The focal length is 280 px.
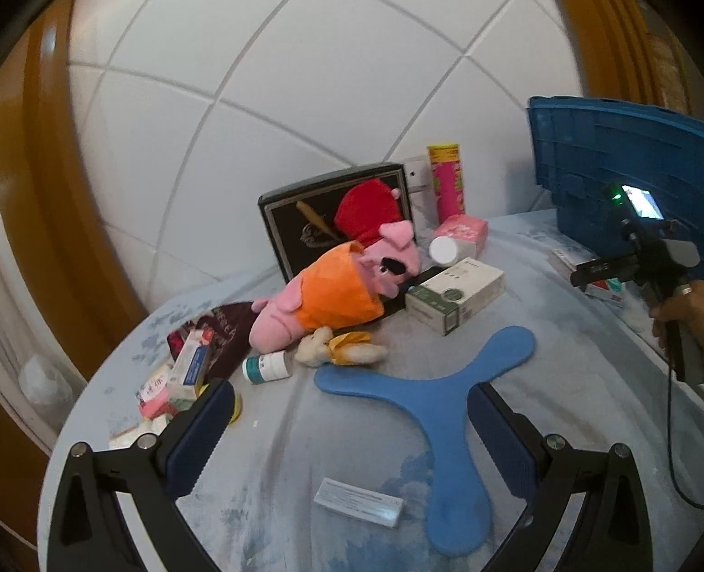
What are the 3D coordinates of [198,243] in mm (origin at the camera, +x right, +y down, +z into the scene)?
(-390, -113, 637)

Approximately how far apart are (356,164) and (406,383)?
1.625ft

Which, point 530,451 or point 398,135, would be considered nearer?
point 530,451

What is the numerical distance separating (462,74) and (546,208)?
0.454 metres

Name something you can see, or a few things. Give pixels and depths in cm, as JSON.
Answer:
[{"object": "flat white packet", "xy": [357, 501], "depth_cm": 17.3}, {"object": "dark pouch", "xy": [231, 338], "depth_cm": 36.7}, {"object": "black framed box", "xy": [303, 221], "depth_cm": 48.4}, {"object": "blue three-armed boomerang", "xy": [440, 403], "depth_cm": 24.7}]

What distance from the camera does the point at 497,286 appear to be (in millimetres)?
370

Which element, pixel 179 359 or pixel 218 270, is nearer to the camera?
pixel 179 359

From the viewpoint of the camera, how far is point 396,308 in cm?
40.1

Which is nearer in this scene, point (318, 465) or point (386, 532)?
point (386, 532)

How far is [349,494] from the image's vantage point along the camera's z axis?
0.179 m

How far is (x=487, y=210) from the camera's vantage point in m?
0.670

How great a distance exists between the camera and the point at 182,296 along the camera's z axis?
25.92 inches

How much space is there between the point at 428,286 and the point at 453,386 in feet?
0.512

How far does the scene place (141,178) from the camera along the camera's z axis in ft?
1.728

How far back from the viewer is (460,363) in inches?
11.53

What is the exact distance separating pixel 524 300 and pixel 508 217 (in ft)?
1.230

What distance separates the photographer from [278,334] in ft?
1.114

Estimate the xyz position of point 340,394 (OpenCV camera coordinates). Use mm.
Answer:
(-12, 120, 294)
